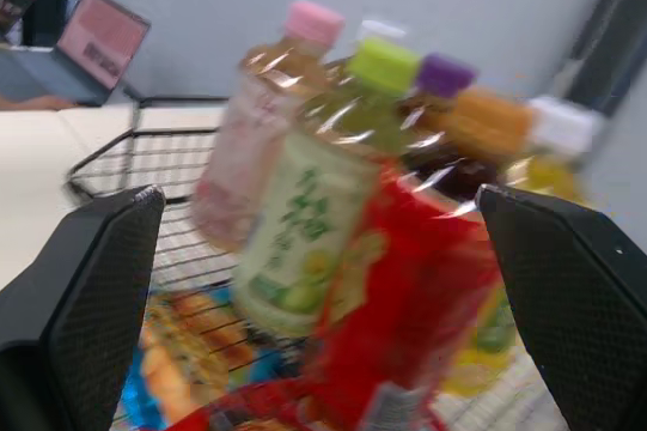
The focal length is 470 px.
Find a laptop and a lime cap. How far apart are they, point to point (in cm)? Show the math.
Laptop: at (83, 70), depth ~ 118.5 cm
Lime cap: at (385, 65), depth ~ 20.0 cm
Difference in the image plane ~ 59.4 cm
Depth difference = 118.5 - 20.0 = 98.5 cm
Straight-line distance = sqrt(difference in the image plane**2 + depth difference**2) = sqrt(59.4**2 + 98.5**2) = 115.0 cm
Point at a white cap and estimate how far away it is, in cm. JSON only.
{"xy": [566, 127], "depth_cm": 19.8}
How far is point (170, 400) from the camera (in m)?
0.277
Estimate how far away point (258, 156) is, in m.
0.273
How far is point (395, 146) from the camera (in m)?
0.207
